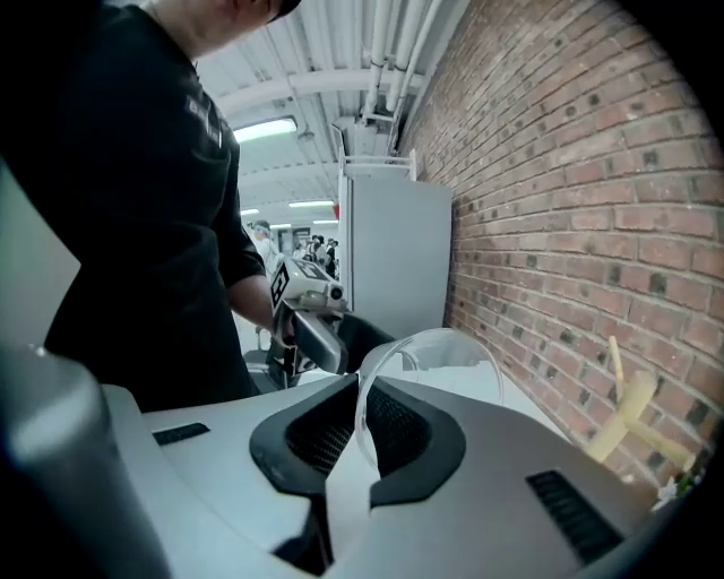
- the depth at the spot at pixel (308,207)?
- 3718 millimeters.
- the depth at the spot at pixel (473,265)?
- 707 millimeters.
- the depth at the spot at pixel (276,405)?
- 65 millimeters.
